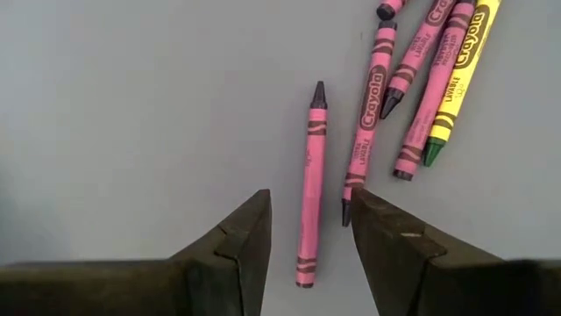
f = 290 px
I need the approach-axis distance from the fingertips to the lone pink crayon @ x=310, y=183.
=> 1.3 centimeters.
